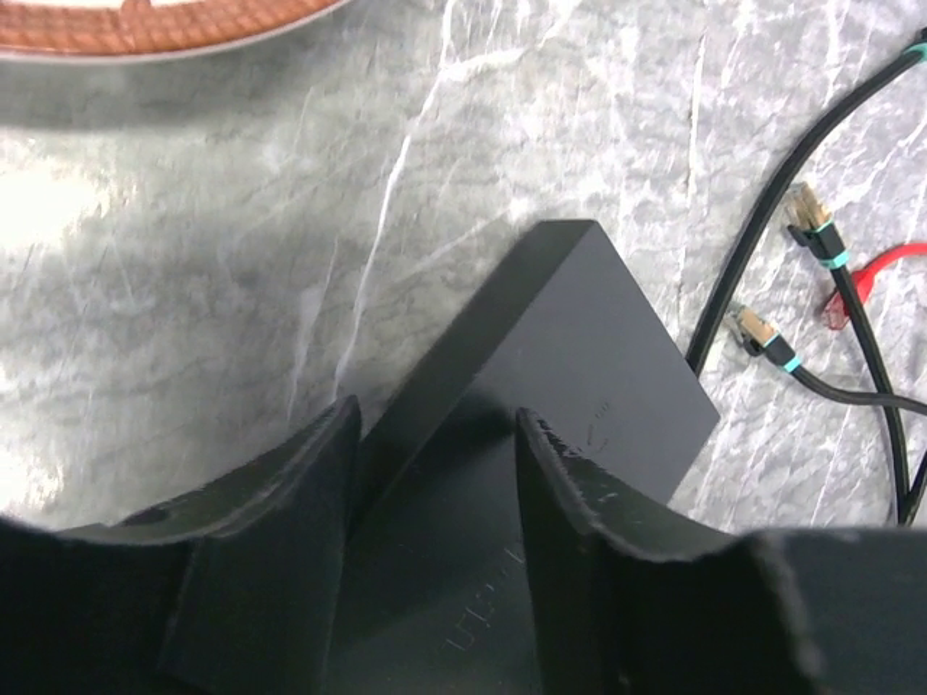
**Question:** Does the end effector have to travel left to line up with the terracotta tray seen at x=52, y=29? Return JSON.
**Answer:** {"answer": true}

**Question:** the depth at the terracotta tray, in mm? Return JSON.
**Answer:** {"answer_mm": 87}

